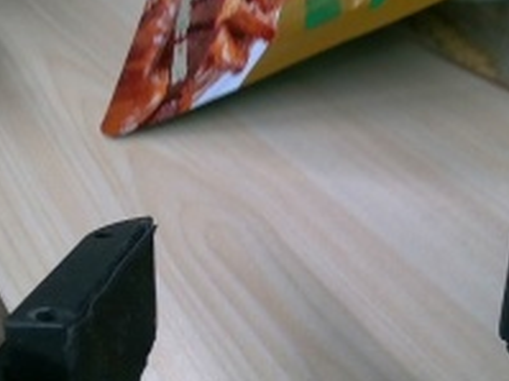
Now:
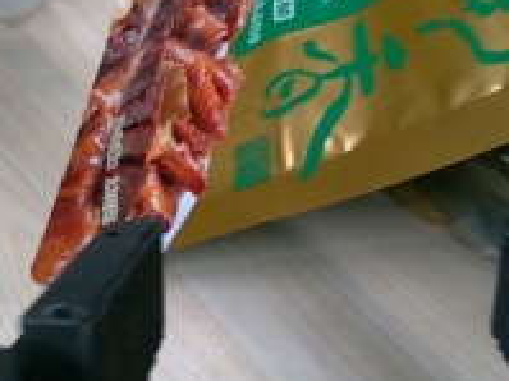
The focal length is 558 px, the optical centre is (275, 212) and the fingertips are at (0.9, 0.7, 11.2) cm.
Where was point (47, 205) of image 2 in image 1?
[113, 77]
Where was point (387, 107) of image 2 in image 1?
out of view
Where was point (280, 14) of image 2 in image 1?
out of view
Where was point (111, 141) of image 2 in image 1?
[177, 17]
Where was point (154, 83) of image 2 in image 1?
out of view
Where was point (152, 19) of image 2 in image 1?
out of view
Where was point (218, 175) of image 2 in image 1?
[289, 21]
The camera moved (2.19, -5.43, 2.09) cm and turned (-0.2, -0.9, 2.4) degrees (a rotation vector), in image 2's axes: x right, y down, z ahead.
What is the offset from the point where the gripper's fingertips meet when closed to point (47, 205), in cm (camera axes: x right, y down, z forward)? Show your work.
Same point in image 1: (113, 77)
Lens distortion: small
Without the rotation = (113, 77) rotated by (0.2, 0.9, -2.4) degrees = (117, 82)
Disparity in y = 82 - 205 = -123 px
Pixels from centre = 82 - 212 = -130 px
Depth = (focal length * move down - pixels from centre * move ahead) / disparity = (558 * (-5.43) - (-130) * 2.09) / (-123) = (-3029.94 - (-271.7)) / (-123) = -2758.24 / (-123) = 22.4 cm
Right of the camera = (x - centre x) * depth / focal length = (47 - 275) * 22.4 / 558 = -9.2 cm
Down from the camera = (y - centre y) * depth / focal length = (205 - 212) * 22.4 / 558 = -0.3 cm
From the fingertips = (right, down, depth) - fingertips = (-9.2, -0.3, 22.4) - (0.9, 0.7, 11.2) = (-10.1, -1.0, 11.2) cm
If I closed now, would that point be between the fingertips? no
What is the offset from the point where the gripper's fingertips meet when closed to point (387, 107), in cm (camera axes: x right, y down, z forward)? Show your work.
Same point in image 1: out of view, so can't triangulate
Depth ~ 13.5 cm
Right of the camera = (x - centre x) * depth / focal length = (387 - 275) * 13.5 / 558 = 2.7 cm
Down from the camera = (y - centre y) * depth / focal length = (107 - 212) * 13.5 / 558 = -2.5 cm
From the fingertips = (right, down, depth) - fingertips = (2.7, -2.5, 13.5) - (0.9, 0.7, 11.2) = (1.8, -3.2, 2.3) cm
If I closed now, would that point be between the fingertips? no
